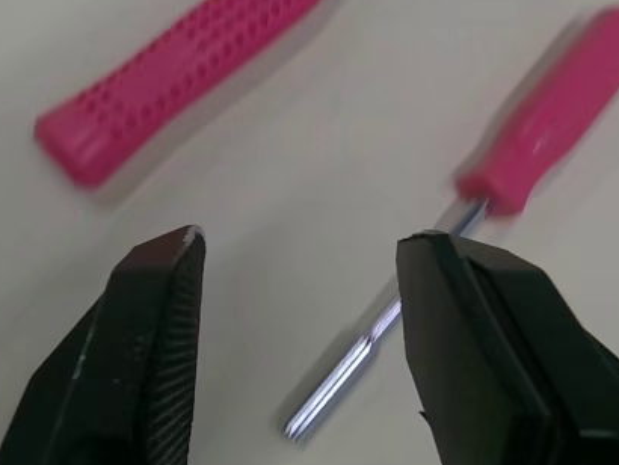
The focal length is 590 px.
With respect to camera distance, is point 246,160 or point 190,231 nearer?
point 190,231

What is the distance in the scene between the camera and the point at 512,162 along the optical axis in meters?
0.18

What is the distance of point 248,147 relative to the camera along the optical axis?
165mm

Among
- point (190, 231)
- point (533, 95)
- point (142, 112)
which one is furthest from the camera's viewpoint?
point (533, 95)

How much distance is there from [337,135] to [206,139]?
3.9cm

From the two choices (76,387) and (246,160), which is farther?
(246,160)

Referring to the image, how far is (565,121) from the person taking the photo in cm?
19.0

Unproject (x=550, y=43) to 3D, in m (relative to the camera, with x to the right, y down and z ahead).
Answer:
(0.083, -0.066, 0.207)

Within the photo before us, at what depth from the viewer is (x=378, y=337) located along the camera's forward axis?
0.16m

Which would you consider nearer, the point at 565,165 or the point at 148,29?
the point at 148,29

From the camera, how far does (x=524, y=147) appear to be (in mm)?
184

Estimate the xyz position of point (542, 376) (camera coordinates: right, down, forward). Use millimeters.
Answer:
(24, 15, 64)

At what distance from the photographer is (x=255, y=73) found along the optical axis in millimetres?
169

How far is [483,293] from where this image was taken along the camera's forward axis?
0.07m

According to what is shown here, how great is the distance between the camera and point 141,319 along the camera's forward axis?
67 millimetres

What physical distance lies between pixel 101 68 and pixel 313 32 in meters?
0.06

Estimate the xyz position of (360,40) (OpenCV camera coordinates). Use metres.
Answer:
(0.015, -0.060, 0.183)

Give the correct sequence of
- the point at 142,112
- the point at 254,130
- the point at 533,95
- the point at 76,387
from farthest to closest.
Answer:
the point at 533,95 → the point at 254,130 → the point at 142,112 → the point at 76,387

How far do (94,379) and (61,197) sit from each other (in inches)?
3.86

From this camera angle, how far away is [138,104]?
0.14 meters

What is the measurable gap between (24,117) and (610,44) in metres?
0.18

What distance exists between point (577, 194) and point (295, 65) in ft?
0.34

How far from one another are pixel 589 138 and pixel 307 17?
107 millimetres
